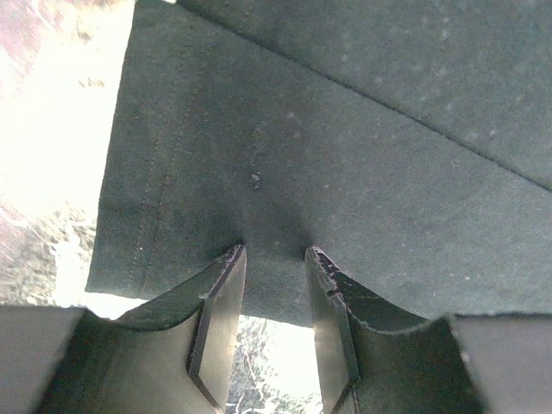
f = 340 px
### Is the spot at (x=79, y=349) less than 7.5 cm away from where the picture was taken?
Yes

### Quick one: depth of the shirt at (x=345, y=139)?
I'd say 13.0 cm.

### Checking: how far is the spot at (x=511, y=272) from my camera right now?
The depth is 18.1 cm.

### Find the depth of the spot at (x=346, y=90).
Somewhere near 12.0 cm.

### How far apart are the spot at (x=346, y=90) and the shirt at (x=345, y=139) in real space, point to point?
Roughly 1.8 cm in a straight line.

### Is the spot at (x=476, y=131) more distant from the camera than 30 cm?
No

